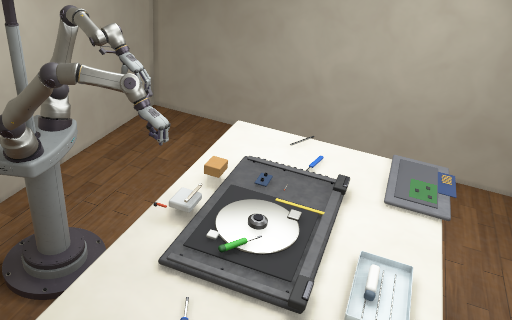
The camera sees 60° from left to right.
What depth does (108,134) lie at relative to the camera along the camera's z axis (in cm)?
390.9

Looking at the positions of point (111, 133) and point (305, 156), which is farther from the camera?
point (111, 133)

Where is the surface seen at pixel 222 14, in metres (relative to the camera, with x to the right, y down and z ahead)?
(-0.290, -1.260, 3.866)

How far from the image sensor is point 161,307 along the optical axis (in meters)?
1.439

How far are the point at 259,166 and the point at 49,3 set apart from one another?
1.860 metres

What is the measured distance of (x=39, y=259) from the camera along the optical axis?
7.778 ft

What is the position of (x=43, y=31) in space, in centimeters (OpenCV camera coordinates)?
(-139.1, -84.1, 292.4)

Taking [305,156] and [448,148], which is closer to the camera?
[305,156]

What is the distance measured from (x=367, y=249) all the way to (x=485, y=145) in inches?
91.81

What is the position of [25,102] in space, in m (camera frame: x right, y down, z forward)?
(-0.890, -0.222, 1.725)

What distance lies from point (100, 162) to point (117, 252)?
6.666 ft

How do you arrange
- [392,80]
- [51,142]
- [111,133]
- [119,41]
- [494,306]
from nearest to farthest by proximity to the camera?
[119,41], [51,142], [494,306], [392,80], [111,133]

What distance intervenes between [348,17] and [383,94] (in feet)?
2.261

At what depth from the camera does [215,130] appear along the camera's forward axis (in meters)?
4.190

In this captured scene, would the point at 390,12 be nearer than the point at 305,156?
No

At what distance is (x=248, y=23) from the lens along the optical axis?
12.539 ft

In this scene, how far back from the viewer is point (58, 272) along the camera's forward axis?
2.380 meters

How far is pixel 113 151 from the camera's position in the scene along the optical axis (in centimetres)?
367.1

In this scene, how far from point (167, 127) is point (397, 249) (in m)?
1.037

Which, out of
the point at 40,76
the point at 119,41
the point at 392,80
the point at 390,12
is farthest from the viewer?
the point at 392,80

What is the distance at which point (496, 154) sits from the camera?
11.804 feet

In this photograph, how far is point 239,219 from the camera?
178.9 cm

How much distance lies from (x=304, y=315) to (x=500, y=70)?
108.07 inches
